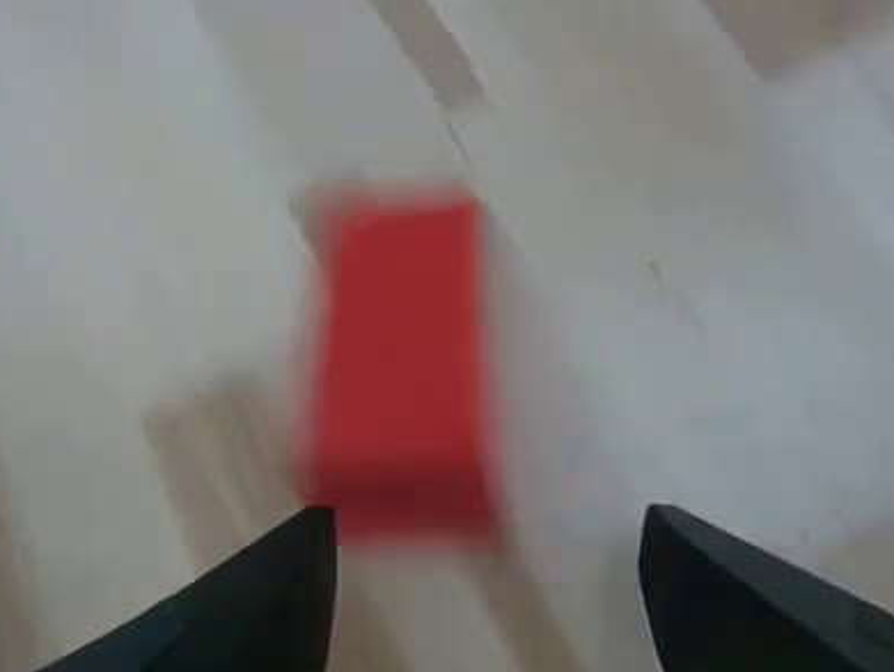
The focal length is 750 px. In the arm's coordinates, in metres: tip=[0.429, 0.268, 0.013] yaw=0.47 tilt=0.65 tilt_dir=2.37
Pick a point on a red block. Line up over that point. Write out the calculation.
Red block: at (397, 452)
Spot straight below the gripper: (509, 548)
Error right in the image ≈ -0.014 m
Error up in the image ≈ 0.013 m
Image right, in the arm's axes = (cos(yaw), sin(yaw)) = (cos(0.47), sin(0.47)) = (0.892, 0.453)
Image up, in the arm's axes = (-sin(yaw), cos(yaw)) = (-0.453, 0.892)
Move = error right × image right + error up × image up = -0.014 × (0.892, 0.453) + 0.013 × (-0.453, 0.892) = (-0.018, 0.005) m
Target = tip + move = (0.429, 0.268) + (-0.018, 0.005) = (0.411, 0.273) m
Length of the move = √((-0.018)² + 0.005²) = 0.019 m
Lined up to begin with (within 0.02 m)? 0.019 < 0.02, so yes
